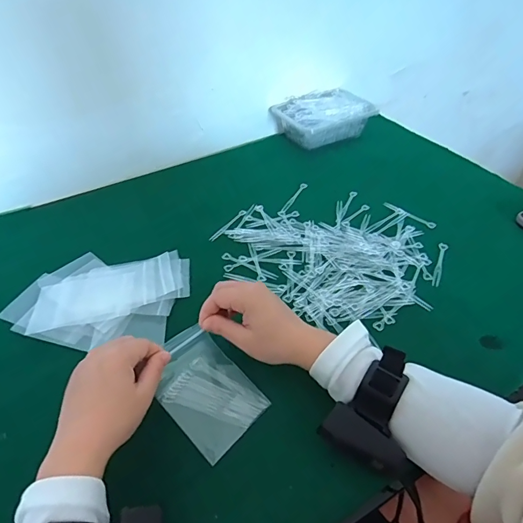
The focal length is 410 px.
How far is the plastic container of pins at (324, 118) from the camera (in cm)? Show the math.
Endpoints: (278, 130), (372, 103)
Actual size ~ 19.1 cm
Size in pixels = sqrt((372 - 278)**2 + (130 - 103)**2) = 98 px
Distance from the camera = focal length * actual size / size in pixels = 410 * 19.1 / 98 = 79.9 cm
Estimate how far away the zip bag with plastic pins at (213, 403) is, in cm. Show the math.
Endpoints: (165, 343), (245, 431)
Actual size ~ 11.9 cm
Size in pixels = sqrt((245 - 165)**2 + (431 - 343)**2) = 119 px
Distance from the camera = focal length * actual size / size in pixels = 410 * 11.9 / 119 = 41.0 cm
